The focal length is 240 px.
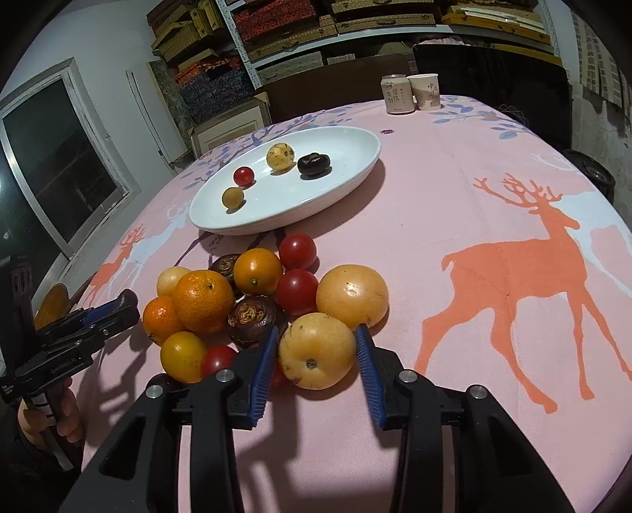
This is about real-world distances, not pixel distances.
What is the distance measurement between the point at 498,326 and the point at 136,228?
1.895ft

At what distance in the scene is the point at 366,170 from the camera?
210 millimetres

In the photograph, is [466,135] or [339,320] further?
[466,135]

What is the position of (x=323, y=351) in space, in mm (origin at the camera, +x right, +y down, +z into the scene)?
(3, 39, 109)

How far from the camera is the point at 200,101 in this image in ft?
4.191

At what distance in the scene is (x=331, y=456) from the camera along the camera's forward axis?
9.6 centimetres

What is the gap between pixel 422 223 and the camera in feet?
0.621

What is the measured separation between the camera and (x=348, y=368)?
0.378ft

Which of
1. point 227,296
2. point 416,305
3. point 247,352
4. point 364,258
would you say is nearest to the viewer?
point 247,352

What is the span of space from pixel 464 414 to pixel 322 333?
72mm

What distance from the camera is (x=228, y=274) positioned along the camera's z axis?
0.618ft

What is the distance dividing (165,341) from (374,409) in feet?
0.477

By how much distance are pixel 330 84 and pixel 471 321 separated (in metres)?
1.391

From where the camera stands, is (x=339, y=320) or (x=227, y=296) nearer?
(x=339, y=320)

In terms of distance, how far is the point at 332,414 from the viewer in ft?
0.369

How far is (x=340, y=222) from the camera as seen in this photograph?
22.1 cm

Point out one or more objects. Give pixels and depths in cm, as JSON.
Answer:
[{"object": "can", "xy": [397, 95], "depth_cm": 39.1}, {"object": "paper cup", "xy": [426, 91], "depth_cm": 37.3}, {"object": "round yellow fruit", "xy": [316, 351], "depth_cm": 11.0}]

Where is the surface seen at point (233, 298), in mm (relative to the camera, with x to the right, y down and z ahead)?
(-61, 21, 168)
